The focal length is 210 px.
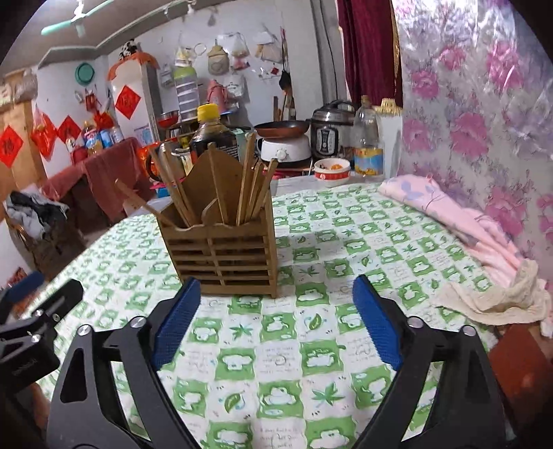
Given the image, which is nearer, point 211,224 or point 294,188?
point 211,224

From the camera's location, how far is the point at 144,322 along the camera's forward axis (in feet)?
0.213

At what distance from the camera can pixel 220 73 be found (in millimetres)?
1882

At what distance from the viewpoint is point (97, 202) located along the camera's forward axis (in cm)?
127.7

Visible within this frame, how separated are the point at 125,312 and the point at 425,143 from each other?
77.4 centimetres

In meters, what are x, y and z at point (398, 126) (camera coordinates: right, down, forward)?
(0.445, -0.349, 0.634)

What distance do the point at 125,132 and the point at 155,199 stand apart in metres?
1.962

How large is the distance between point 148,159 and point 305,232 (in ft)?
3.161

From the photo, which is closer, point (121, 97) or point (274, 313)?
point (274, 313)

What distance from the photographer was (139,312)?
0.258 meters

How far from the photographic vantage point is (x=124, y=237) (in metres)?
0.504

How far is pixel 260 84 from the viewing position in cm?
199.7

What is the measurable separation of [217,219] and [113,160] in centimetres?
190.2

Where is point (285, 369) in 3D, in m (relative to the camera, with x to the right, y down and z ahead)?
(0.008, 0.153, 0.181)

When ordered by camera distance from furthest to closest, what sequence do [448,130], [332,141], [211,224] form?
[332,141]
[448,130]
[211,224]

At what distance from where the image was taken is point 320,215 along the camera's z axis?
48.0 centimetres

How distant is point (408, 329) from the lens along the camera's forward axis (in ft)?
0.200
